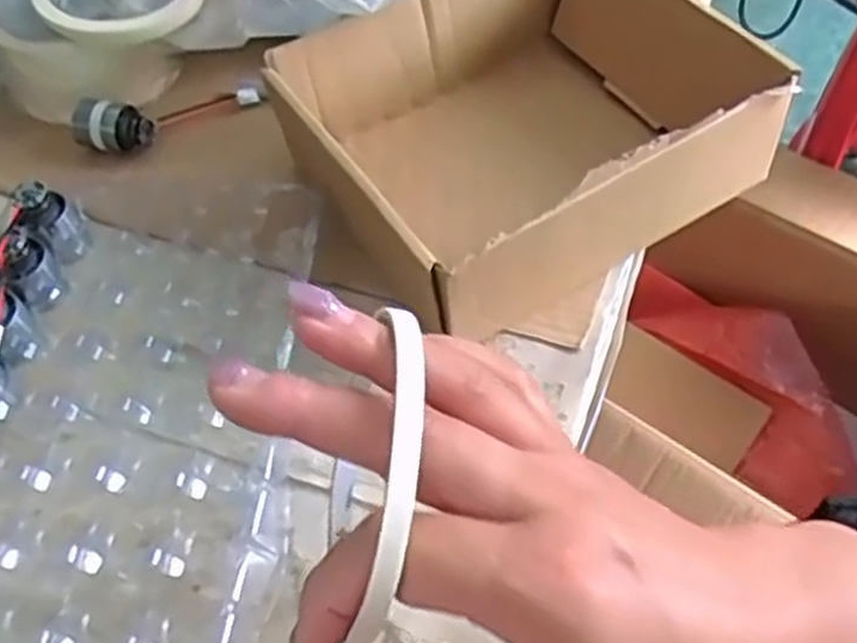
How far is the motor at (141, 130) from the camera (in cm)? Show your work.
Opposite edges: (71, 119), (265, 102)
Real span ≈ 11.6 cm
Span in pixels = √((265 - 71)² + (119 - 102)²) = 195 px
Focal length ≈ 870 px
Depth = focal length × real span / span in pixels = 870 × 11.6 / 195 = 51.8 cm
